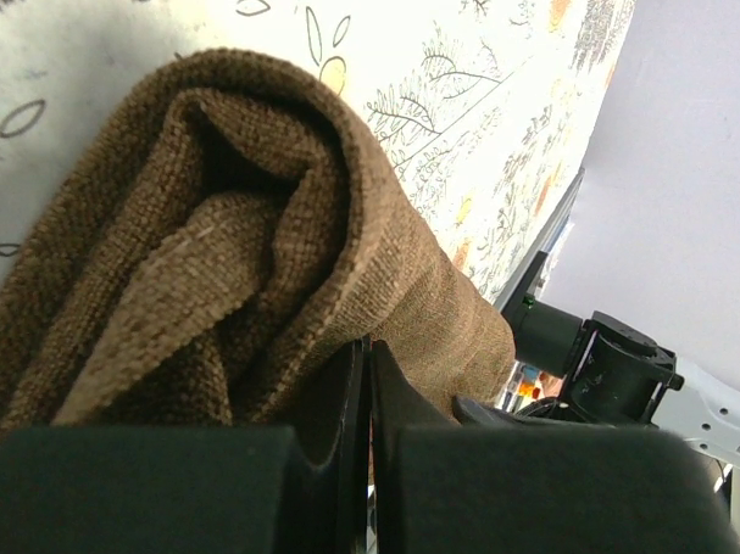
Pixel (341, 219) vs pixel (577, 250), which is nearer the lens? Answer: Pixel (341, 219)
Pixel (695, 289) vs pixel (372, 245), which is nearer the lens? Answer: Pixel (372, 245)
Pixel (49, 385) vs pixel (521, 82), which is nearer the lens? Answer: Pixel (49, 385)
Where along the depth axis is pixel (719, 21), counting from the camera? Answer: Roughly 55.9 cm
